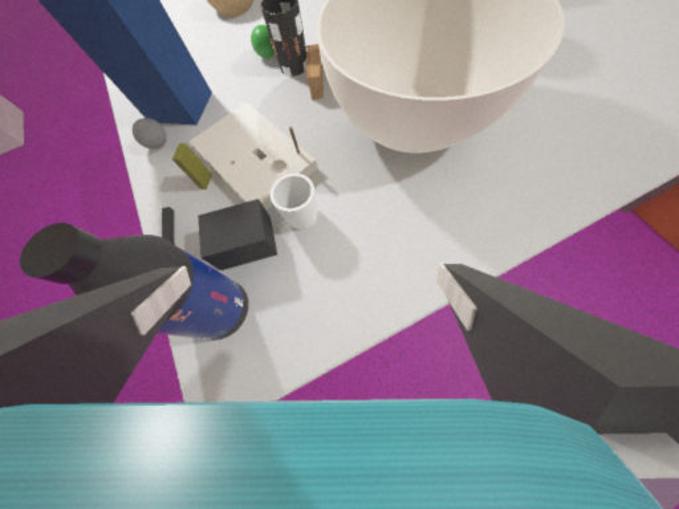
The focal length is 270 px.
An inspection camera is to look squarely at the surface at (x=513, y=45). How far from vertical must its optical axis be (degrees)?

73

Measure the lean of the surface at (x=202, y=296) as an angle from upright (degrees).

0

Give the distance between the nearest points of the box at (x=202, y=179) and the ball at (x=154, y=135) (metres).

0.082

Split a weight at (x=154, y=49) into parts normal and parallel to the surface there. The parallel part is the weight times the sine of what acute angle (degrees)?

90

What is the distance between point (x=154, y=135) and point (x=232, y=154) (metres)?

0.115

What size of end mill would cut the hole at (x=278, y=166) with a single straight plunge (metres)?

0.022

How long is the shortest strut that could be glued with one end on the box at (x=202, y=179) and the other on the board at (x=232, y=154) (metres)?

0.007

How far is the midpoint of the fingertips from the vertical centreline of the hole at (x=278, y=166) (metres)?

0.212

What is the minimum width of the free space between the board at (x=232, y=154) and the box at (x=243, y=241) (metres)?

0.006

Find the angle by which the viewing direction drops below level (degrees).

68

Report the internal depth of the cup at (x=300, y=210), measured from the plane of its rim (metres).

0.047

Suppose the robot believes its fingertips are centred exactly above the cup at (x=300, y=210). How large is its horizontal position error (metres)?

0.143

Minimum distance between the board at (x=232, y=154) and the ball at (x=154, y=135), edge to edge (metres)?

0.041

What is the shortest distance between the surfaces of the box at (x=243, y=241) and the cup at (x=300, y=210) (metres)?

0.015

